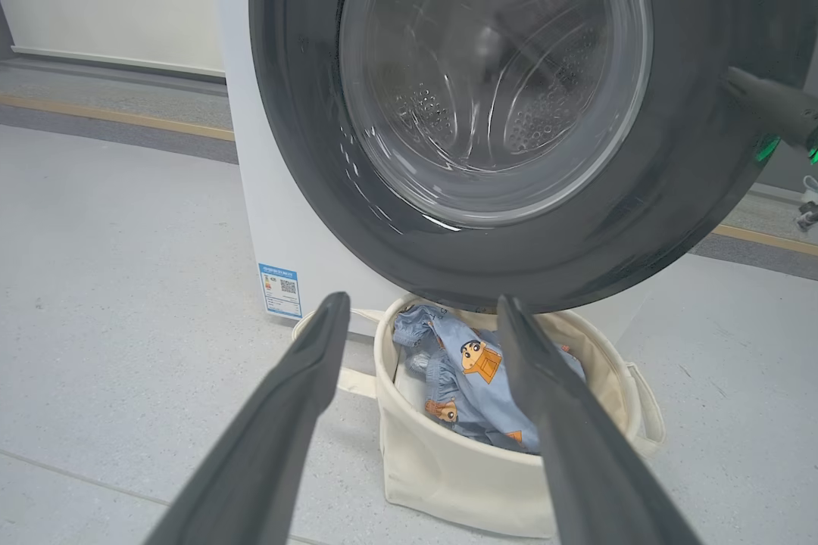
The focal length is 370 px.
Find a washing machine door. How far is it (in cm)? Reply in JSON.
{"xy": [294, 151], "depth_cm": 46.9}
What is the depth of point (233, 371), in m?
0.647
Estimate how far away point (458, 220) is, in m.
0.502
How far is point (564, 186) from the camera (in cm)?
45.8
